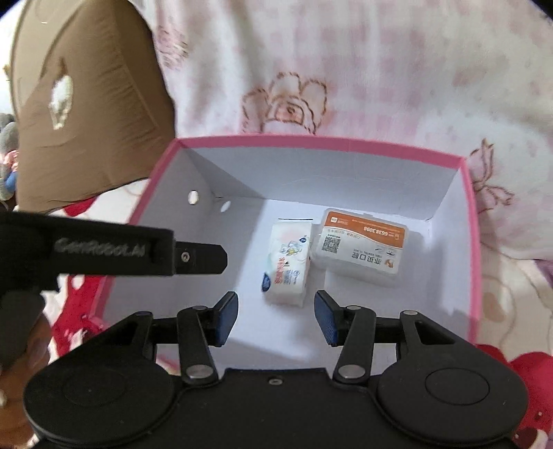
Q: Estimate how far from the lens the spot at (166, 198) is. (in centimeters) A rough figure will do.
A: 25 cm, roughly.
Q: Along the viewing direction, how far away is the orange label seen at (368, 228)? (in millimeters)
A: It's roughly 231 mm from the lens.
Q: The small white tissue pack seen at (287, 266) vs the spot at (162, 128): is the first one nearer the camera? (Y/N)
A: Y
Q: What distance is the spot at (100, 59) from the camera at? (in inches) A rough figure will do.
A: 9 in from the camera.
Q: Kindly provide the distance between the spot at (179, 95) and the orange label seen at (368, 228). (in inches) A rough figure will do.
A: Somewhere around 11 in.
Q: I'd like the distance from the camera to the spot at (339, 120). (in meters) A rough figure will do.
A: 0.22 m or so.
